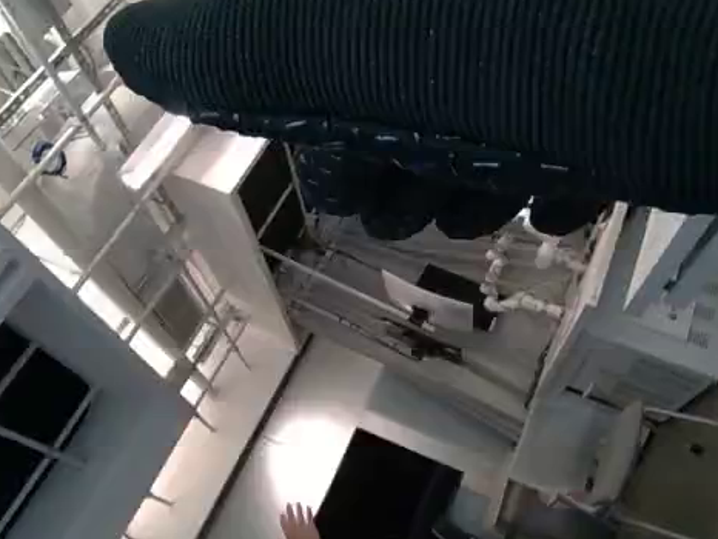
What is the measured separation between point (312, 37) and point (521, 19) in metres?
0.026

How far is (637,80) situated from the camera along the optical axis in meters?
0.064

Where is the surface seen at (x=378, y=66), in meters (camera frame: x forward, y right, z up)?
(0.076, 0.002, 0.024)

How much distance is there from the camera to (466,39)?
0.070 m

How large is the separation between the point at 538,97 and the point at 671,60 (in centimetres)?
1.4

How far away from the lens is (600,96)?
0.066 m

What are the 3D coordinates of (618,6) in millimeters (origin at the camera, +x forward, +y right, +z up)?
(63, 27, 27)

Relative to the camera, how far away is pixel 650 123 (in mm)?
65

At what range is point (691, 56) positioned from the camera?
61 millimetres

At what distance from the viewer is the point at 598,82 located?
0.216 ft

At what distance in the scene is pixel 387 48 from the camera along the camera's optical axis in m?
0.074

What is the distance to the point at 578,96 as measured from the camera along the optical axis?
0.067 metres

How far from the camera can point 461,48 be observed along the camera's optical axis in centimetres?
7.1

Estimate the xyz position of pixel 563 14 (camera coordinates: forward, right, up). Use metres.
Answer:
(0.066, 0.022, 0.027)
